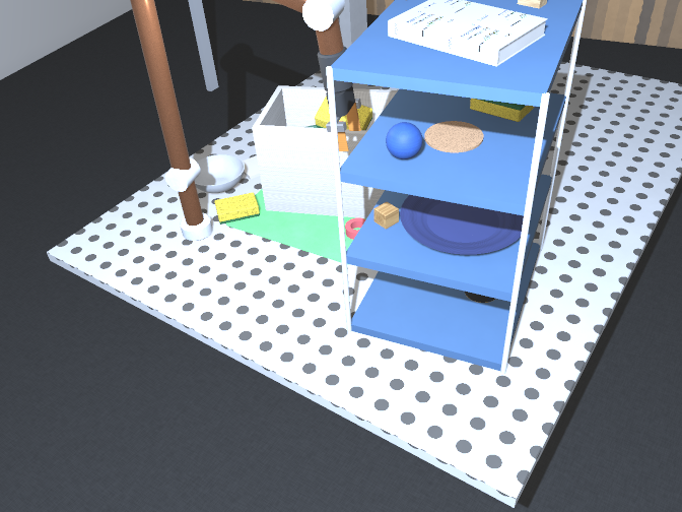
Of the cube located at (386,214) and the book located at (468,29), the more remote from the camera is the cube.
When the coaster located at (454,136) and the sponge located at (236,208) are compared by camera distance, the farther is the sponge.
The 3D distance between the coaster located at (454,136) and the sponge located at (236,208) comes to 62 cm.
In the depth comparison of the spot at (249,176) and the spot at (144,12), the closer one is the spot at (144,12).
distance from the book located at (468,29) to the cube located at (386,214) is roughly 35 cm
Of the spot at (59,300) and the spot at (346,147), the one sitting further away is the spot at (59,300).
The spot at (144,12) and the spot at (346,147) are 43 cm apart.
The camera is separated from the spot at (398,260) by 109 cm.
